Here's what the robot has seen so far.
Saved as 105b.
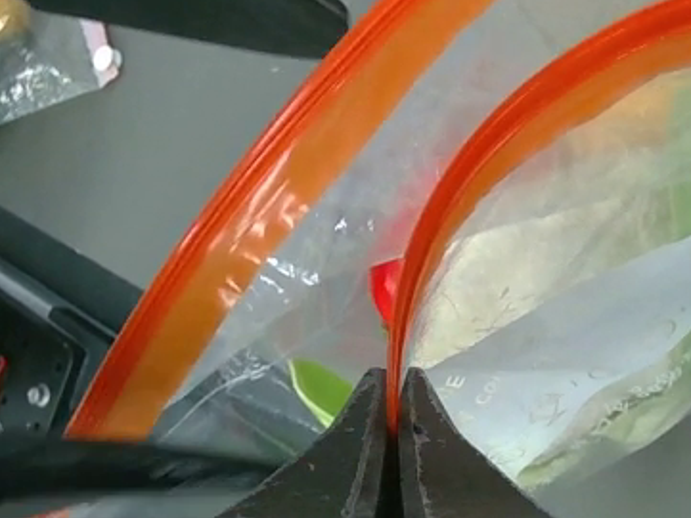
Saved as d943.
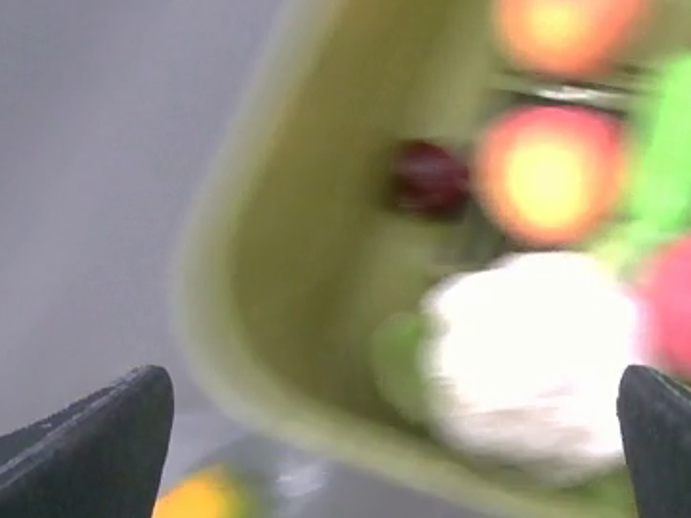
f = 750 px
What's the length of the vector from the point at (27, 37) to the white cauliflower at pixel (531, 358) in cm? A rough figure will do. approx. 52 centimeters
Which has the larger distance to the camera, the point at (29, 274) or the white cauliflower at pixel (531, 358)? the point at (29, 274)
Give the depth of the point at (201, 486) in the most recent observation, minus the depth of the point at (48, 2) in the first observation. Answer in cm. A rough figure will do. 29 centimeters
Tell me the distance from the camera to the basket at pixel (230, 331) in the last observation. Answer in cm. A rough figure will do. approx. 32 centimeters
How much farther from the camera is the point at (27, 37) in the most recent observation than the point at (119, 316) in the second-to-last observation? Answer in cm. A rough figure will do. 19 centimeters
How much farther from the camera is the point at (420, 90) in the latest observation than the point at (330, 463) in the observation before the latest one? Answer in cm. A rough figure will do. 39 centimeters
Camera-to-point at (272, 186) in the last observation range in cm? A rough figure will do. approx. 36 centimeters
